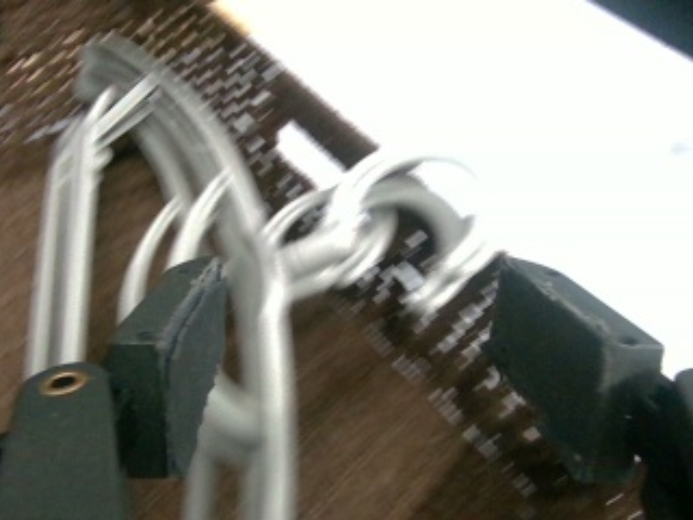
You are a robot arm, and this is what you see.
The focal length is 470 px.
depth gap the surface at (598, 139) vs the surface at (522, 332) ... 36.4 cm
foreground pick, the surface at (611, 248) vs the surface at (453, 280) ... the surface at (453, 280)
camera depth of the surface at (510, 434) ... 24.1 cm
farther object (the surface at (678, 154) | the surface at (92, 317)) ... the surface at (678, 154)
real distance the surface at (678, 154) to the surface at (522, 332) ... 48.7 cm
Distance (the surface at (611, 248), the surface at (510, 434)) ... 20.7 cm
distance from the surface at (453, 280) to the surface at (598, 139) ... 33.0 cm
